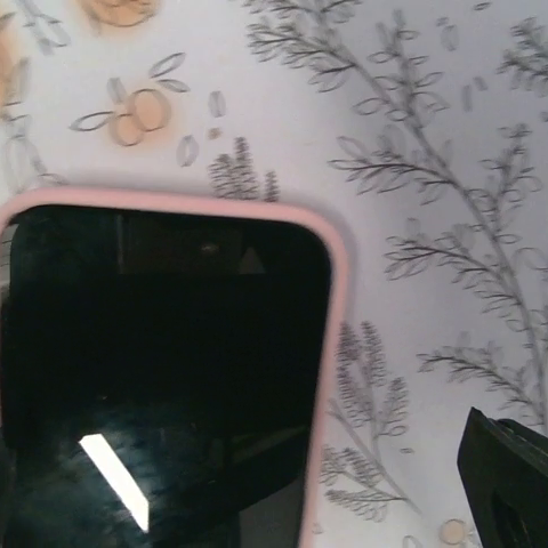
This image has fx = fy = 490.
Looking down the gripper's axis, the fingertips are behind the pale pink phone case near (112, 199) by 1.3 inches.
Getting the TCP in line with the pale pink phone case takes 1.2 inches left and 1.6 inches up.
